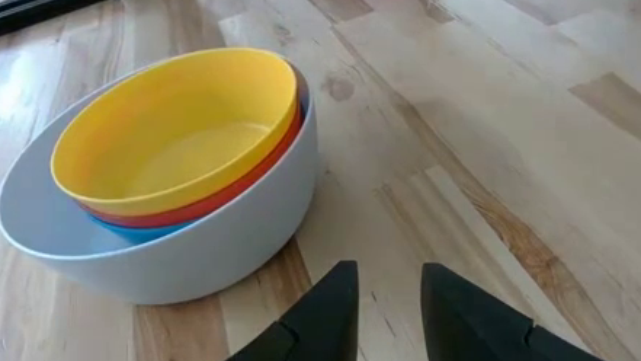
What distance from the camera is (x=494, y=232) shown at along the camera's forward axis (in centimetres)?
21.8

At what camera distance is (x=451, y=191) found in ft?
0.800

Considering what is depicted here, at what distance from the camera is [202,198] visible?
199 millimetres

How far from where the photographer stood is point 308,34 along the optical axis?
42.2cm

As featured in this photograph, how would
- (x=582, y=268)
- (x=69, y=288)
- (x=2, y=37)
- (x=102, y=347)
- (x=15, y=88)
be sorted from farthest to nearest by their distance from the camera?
(x=2, y=37) > (x=15, y=88) > (x=69, y=288) > (x=102, y=347) > (x=582, y=268)

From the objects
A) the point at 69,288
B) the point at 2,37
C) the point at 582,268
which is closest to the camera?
the point at 582,268

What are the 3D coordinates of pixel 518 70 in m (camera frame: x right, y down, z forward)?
(0.131, -0.072, 0.308)

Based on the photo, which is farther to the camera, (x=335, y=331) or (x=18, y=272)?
(x=18, y=272)

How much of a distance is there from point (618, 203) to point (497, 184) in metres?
0.056

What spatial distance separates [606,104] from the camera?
0.263m

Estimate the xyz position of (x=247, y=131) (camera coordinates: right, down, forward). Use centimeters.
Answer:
(-4.4, -2.9, 29.3)

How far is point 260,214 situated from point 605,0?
313 millimetres

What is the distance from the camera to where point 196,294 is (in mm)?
216

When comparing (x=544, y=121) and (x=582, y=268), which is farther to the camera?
(x=544, y=121)

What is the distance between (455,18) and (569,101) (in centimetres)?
14.1

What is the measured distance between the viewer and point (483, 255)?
21.0 cm

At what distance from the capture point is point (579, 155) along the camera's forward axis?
0.788ft

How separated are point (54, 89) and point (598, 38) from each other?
0.471 metres

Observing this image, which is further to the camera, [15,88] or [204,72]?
[15,88]

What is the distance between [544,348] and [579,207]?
0.179 metres

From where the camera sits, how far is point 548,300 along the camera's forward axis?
18.6 cm

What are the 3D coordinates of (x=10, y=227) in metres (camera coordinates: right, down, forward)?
(-0.140, 0.022, 0.219)

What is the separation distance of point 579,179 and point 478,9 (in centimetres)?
20.6
